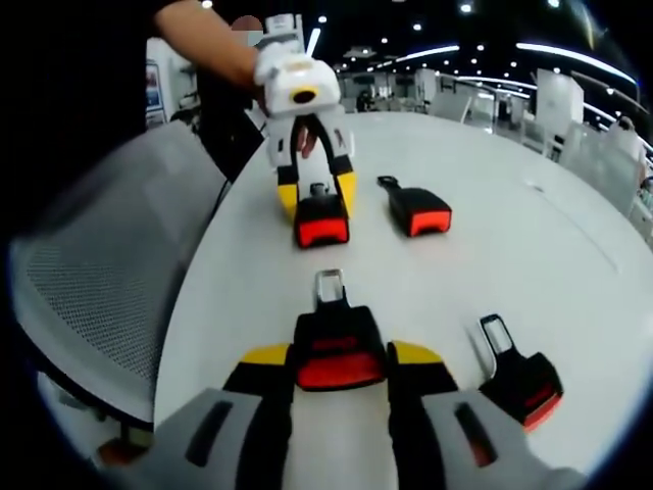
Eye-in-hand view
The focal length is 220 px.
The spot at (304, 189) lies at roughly 12.7 inches from the camera.
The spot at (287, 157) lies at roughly 8.6 inches from the camera.
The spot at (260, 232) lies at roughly 9.6 inches from the camera.
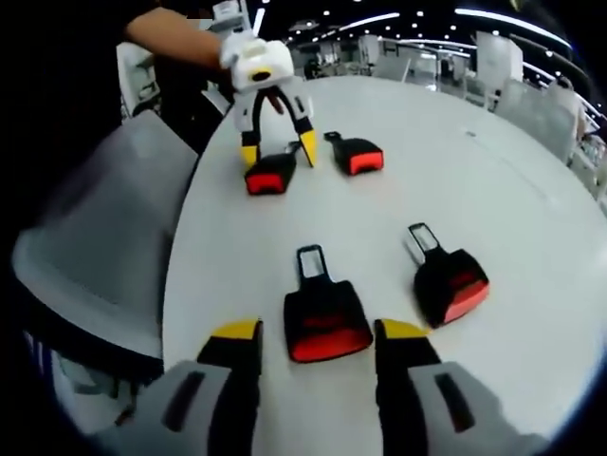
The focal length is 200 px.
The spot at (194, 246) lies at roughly 8.0 inches from the camera.
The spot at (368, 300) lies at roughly 5.4 inches from the camera.
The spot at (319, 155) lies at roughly 11.5 inches from the camera.
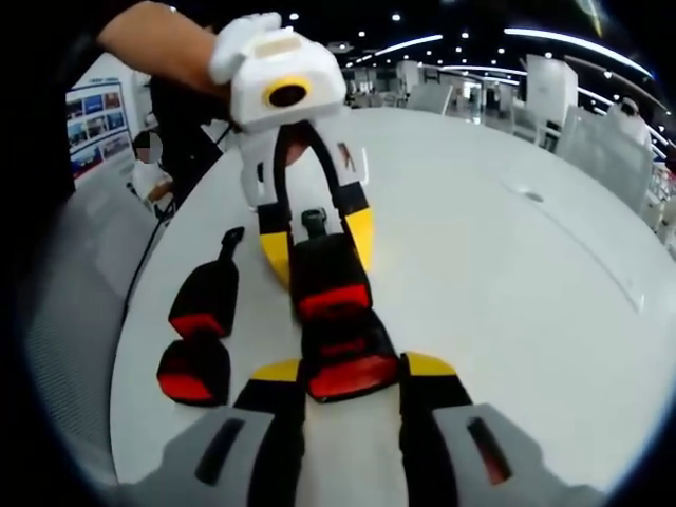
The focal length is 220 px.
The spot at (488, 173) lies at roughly 12.8 inches from the camera.
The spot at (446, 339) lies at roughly 5.1 inches from the camera.
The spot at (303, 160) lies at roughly 17.4 inches from the camera.
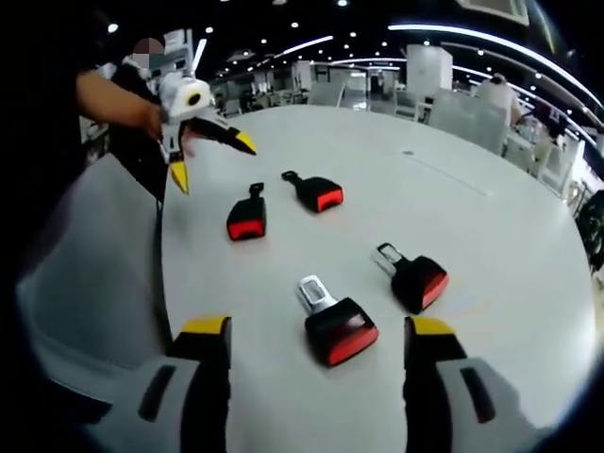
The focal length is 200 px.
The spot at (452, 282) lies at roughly 7.2 inches from the camera.
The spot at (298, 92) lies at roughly 170.0 inches from the camera.
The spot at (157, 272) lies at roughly 9.8 inches from the camera.
